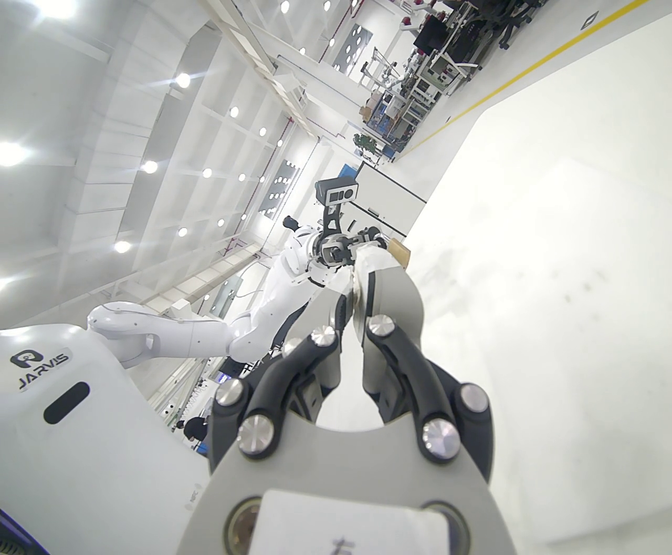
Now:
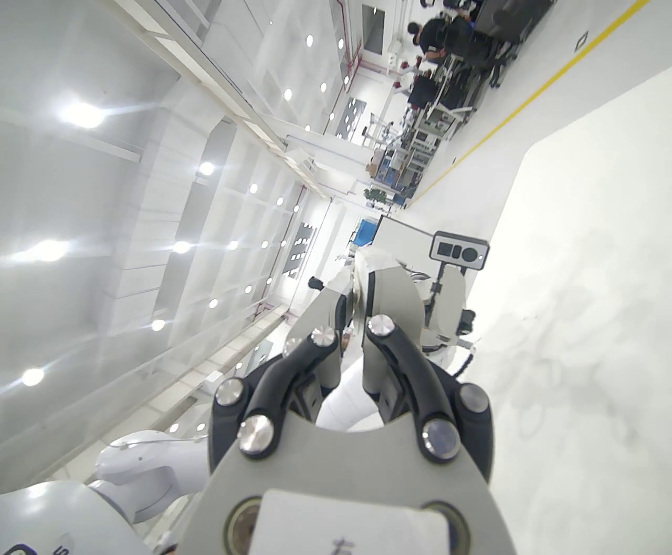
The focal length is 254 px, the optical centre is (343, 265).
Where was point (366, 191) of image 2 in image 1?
[356, 136]
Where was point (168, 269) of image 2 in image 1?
[134, 189]
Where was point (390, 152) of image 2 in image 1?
[388, 97]
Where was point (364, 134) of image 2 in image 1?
[363, 71]
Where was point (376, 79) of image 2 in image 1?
[387, 8]
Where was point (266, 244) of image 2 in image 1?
[243, 177]
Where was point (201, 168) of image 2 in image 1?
[177, 79]
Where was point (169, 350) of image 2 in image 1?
[134, 273]
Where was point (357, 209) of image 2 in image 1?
[344, 155]
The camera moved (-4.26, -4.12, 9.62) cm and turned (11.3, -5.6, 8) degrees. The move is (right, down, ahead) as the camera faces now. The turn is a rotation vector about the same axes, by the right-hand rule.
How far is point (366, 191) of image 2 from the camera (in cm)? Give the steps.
Match in image 1: (356, 136)
Lens distortion: small
With the camera's turn undone = (356, 136) rotated by (-11.3, 5.6, -8) degrees = (366, 191)
Disparity in x = 366 - 366 = 0 px, too small to triangulate
Depth ≈ 587.0 cm
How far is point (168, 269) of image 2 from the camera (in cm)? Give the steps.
Match in image 1: (134, 189)
Lens distortion: too large to triangulate
Depth ≈ 377.1 cm
